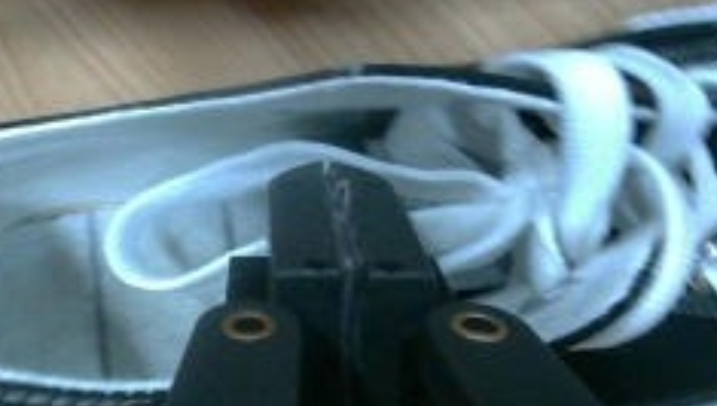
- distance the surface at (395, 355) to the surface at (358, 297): 0.9 cm
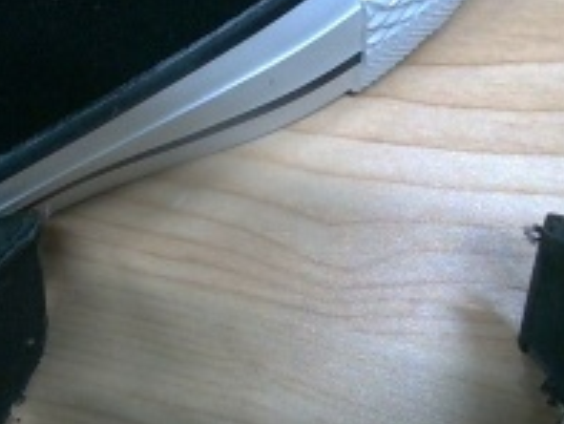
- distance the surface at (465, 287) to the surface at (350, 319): 2.1 cm
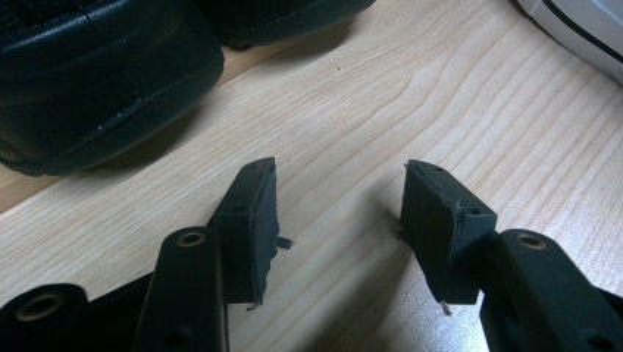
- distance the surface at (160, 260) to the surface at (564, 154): 14.6 cm
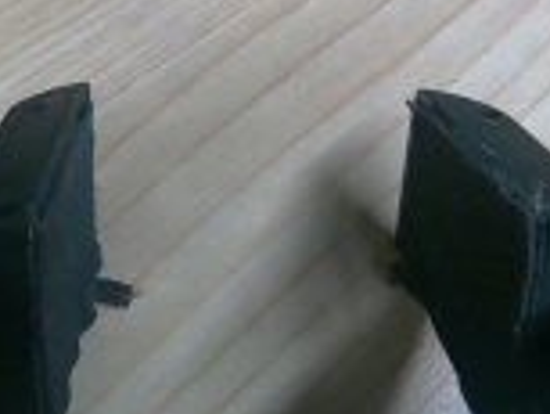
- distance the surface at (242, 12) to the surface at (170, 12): 1.2 cm
